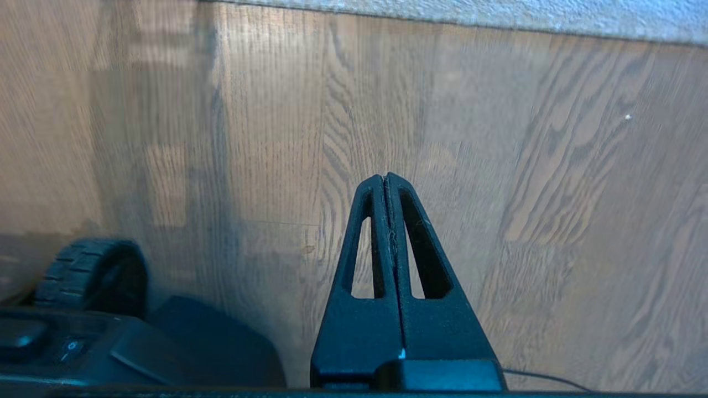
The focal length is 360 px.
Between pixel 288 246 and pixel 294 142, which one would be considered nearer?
pixel 294 142

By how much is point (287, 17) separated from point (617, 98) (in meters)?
0.40

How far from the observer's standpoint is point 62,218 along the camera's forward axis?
1.642ft

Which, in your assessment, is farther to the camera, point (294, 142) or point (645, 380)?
point (645, 380)

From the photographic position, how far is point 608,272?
0.52m

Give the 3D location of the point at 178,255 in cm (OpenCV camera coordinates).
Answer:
(-25.8, 7.7, 52.0)

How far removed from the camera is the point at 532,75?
408 mm

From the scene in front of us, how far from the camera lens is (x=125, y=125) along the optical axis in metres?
0.45

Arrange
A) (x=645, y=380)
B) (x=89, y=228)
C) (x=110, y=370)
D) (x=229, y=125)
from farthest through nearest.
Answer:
(x=645, y=380) > (x=89, y=228) > (x=229, y=125) > (x=110, y=370)

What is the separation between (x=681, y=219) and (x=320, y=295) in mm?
516

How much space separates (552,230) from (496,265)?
0.09 metres

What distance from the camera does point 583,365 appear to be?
23.10 inches

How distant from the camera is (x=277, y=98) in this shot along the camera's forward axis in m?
0.43

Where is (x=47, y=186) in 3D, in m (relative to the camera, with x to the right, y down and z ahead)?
(-0.415, -0.023, 0.481)

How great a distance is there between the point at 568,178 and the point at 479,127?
0.459ft

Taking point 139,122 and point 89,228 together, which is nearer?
point 139,122

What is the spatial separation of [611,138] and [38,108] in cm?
70.8

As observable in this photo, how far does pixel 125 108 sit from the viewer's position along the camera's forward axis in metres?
0.44

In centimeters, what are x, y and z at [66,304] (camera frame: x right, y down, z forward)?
(-32.1, 11.3, 39.6)

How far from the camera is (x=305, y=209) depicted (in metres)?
0.48

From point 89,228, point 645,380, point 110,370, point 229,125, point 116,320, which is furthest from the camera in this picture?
point 645,380

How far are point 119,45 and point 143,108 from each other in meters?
0.07

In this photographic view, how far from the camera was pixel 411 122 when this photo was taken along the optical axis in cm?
43.3
